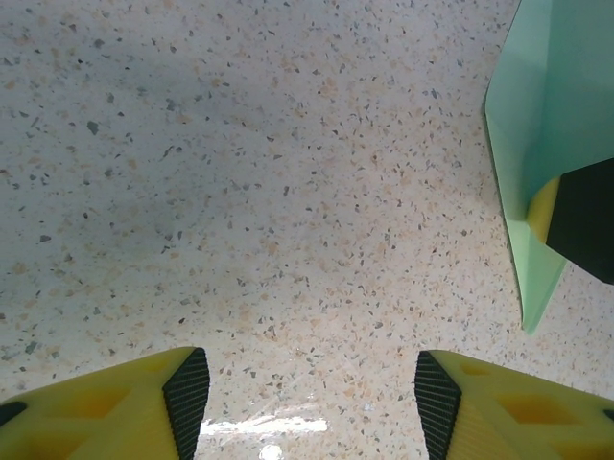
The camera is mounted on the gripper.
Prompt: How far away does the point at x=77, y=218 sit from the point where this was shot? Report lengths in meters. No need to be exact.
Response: 0.12

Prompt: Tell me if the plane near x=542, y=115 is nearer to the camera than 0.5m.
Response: Yes.

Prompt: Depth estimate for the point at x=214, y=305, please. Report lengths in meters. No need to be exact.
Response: 0.14

